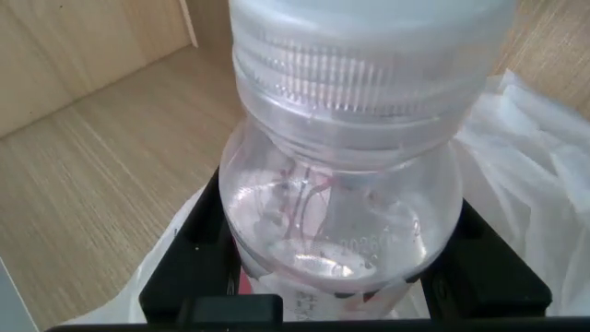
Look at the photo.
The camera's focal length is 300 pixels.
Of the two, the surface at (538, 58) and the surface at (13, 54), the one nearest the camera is the surface at (538, 58).
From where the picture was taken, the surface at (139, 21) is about 37.9cm away.
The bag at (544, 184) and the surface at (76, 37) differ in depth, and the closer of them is the bag at (544, 184).
